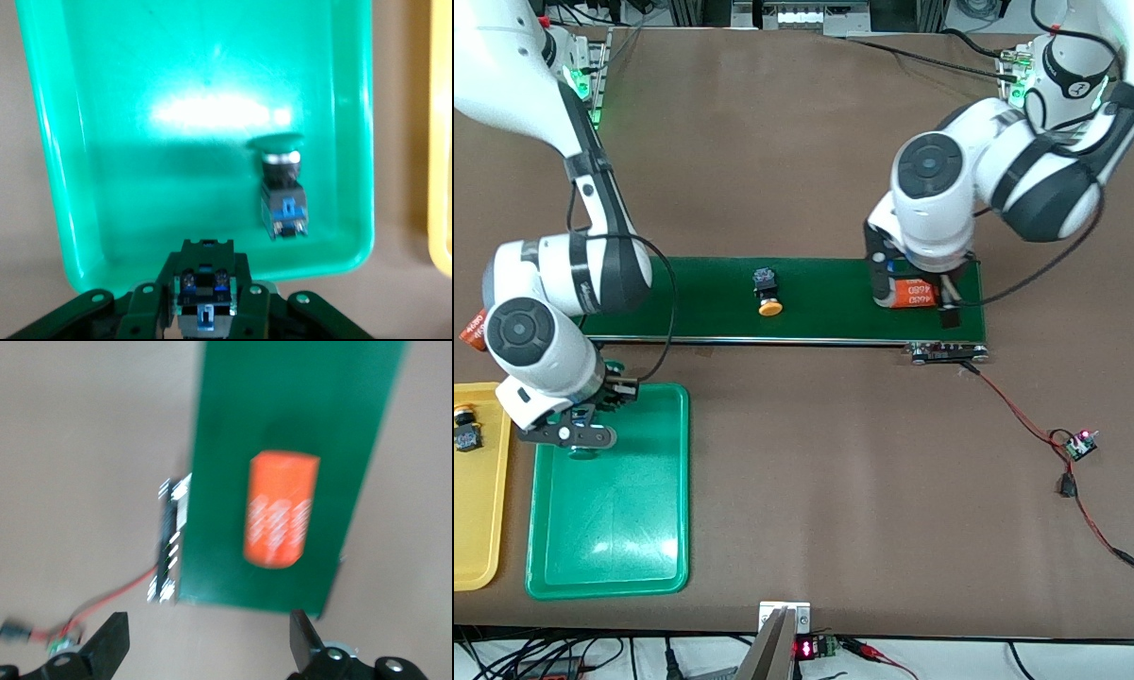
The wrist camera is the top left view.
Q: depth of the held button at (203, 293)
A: around 12.4 cm
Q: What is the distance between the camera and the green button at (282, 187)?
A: around 21.0 cm
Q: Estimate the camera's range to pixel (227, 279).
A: around 12.4 cm
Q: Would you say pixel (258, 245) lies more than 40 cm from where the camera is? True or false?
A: false
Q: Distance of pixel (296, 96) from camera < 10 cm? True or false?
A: false
